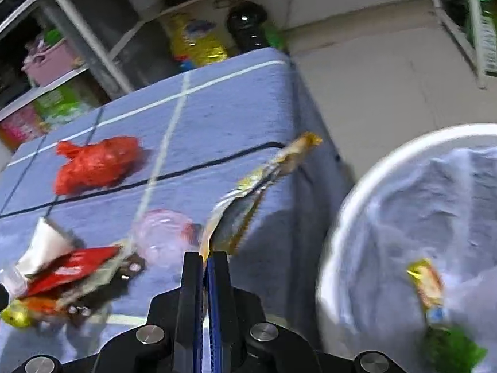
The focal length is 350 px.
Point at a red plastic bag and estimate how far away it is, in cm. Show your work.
Pixel: (102, 164)
Endpoints: (95, 143), (99, 187)
Span in the image = √((99 − 95)² + (187 − 143)²) = 44 px
Actual span ≈ 4.9 cm
Depth = focal length × actual span / span in the image = 350 × 4.9 / 44 = 39.0 cm
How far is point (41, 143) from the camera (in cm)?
63.9
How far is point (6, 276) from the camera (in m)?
0.282
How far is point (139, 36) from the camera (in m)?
1.158
